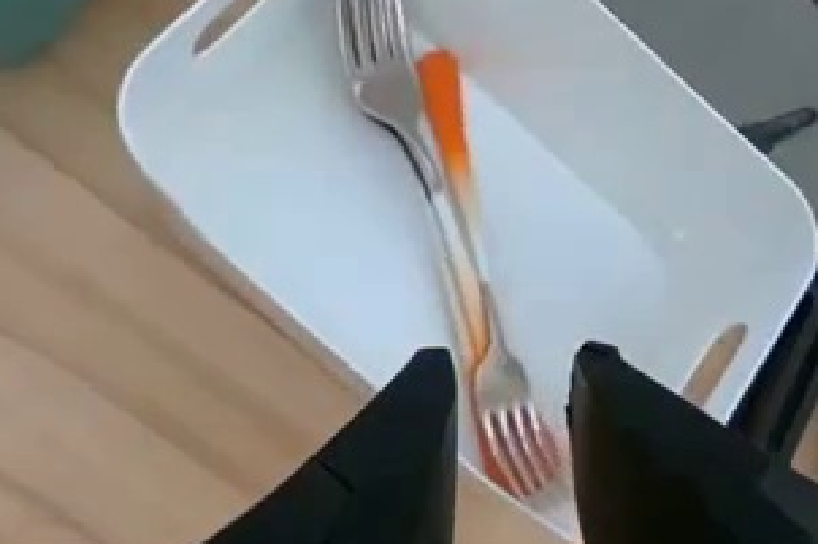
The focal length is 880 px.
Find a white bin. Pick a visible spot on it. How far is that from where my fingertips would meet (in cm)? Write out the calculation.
Where the fingertips would meet: at (524, 379), depth: about 10.9 cm
White bin: at (716, 182), depth: about 30.4 cm
Forward = object depth - fingertip depth = 30.4 - 10.9 = 19.5 cm
Right of the fingertips: about 8.5 cm
Down from the fingertips: about -3.5 cm
Total distance = sqrt(forward^2 + right^2 + down^2) = sqrt(19.5^2 + 8.5^2 + (-3.5)^2) = 21.6 cm
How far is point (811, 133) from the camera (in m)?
1.453
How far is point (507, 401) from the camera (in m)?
0.306
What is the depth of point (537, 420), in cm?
30.5
